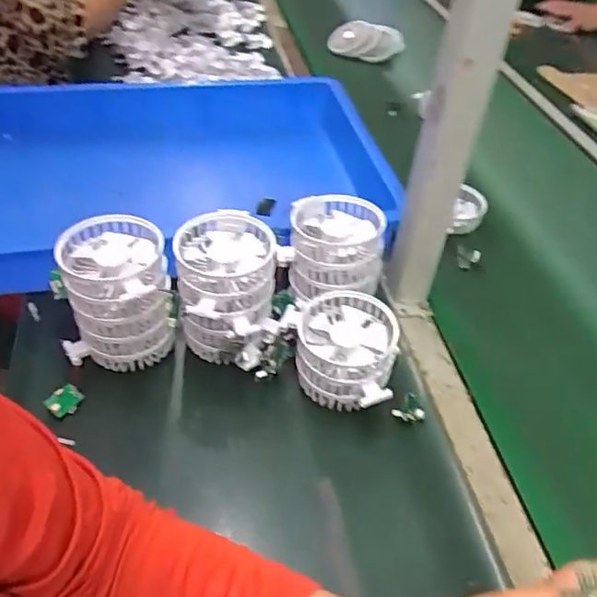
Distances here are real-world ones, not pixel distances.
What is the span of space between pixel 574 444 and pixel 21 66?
107.6cm

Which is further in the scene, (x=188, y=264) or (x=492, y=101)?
(x=492, y=101)

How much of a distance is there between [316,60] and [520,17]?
641 millimetres

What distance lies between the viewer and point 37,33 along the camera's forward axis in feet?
3.205

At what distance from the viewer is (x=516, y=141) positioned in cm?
101.4

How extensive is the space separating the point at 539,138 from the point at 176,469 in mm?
868

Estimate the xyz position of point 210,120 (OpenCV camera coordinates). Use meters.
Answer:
(-0.128, -0.259, 0.824)

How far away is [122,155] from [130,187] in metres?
0.047

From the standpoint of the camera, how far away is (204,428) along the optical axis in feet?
1.771

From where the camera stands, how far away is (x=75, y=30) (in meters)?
0.975

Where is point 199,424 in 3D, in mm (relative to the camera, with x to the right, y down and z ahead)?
(-95, 120, 542)

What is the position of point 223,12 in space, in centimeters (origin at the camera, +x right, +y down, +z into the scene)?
(-16.8, -64.0, 126.8)

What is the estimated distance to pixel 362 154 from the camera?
78.8cm

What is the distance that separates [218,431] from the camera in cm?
53.9

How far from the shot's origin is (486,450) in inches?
20.42

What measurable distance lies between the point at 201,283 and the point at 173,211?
37.7 cm

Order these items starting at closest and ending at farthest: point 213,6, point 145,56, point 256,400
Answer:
1. point 256,400
2. point 145,56
3. point 213,6

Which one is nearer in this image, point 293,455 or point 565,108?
point 293,455

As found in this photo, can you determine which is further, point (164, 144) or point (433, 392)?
point (164, 144)

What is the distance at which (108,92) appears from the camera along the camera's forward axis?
2.615 feet

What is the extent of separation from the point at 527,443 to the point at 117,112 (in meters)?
0.683

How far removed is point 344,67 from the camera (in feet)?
3.993

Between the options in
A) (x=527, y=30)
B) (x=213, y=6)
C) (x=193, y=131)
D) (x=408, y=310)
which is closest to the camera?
(x=408, y=310)
